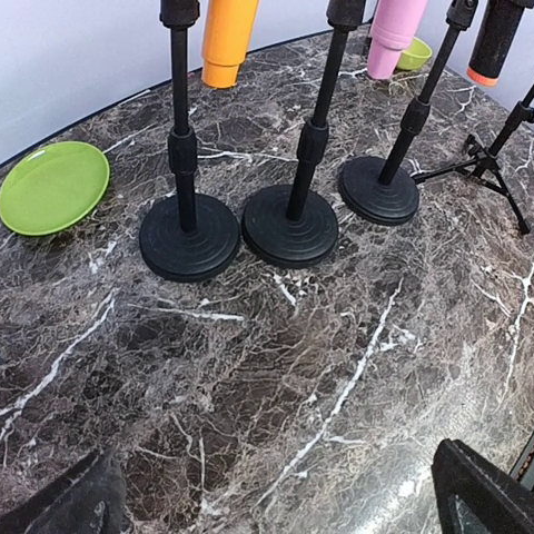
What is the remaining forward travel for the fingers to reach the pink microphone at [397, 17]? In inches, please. 8.1 in
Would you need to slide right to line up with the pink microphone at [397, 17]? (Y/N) Y
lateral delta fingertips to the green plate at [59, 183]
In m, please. 0.267 m to the left
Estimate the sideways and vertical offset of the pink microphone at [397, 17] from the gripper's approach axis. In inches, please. 3.3 in to the right, 6.2 in up
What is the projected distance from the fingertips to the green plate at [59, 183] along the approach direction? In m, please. 0.360 m
